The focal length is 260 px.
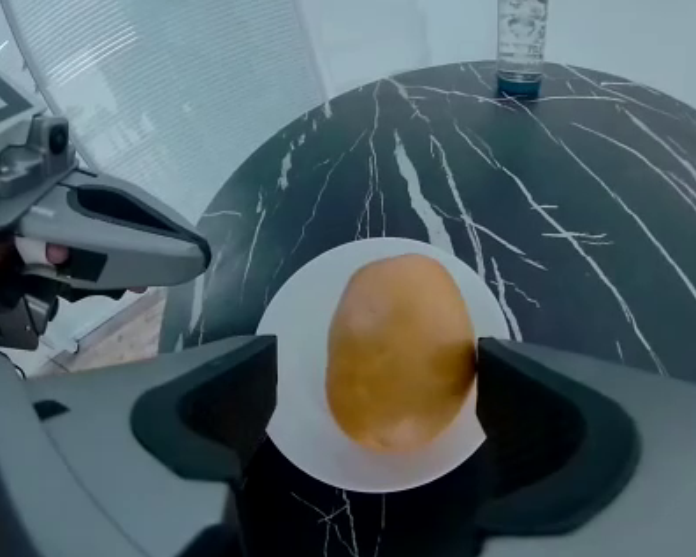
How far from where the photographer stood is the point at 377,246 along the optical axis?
19.6 cm

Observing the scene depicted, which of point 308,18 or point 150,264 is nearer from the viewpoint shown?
point 150,264

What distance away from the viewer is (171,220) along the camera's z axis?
0.151 metres

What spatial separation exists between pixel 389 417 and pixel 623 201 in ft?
0.853

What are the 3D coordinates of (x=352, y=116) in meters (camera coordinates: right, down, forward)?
(0.003, -0.243, 0.352)

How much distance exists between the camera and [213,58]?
2.566ft

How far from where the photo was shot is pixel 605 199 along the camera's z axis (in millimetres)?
166

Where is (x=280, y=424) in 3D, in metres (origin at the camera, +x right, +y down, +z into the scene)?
(-0.039, 0.084, 0.150)

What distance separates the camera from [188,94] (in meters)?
0.838

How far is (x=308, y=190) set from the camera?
27.2cm

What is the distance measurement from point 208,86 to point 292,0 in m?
0.518

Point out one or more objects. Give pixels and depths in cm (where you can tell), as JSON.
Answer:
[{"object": "clear water bottle", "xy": [521, 2]}, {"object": "white plate", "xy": [289, 322], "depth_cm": 18.4}]

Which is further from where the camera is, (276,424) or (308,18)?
(308,18)

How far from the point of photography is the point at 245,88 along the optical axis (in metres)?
0.924

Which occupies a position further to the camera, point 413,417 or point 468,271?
point 468,271

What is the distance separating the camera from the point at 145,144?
89.8 cm

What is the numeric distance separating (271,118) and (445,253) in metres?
1.222

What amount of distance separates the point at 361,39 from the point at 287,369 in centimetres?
108.9
